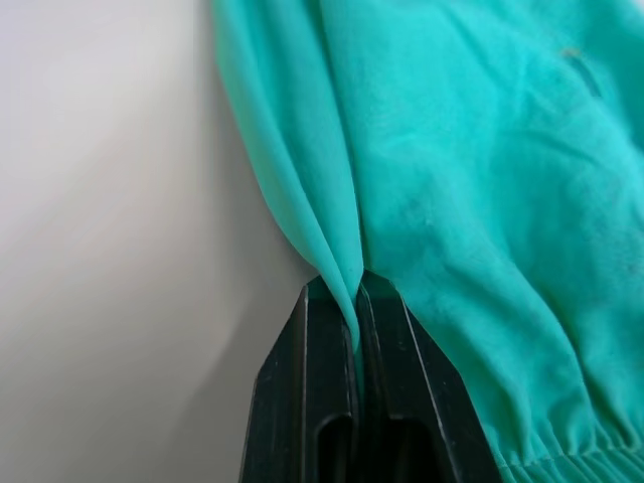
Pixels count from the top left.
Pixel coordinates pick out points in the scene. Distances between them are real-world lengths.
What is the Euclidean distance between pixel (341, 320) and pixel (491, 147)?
Roughly 7.3 cm

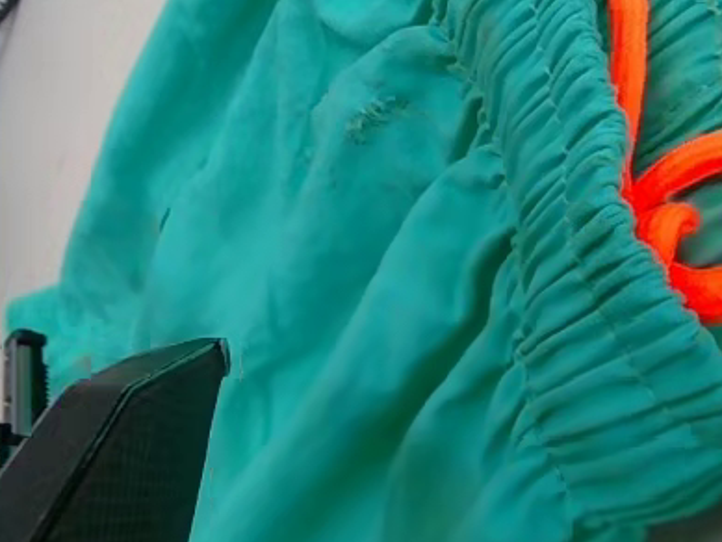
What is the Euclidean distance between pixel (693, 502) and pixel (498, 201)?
Roughly 4.9 cm

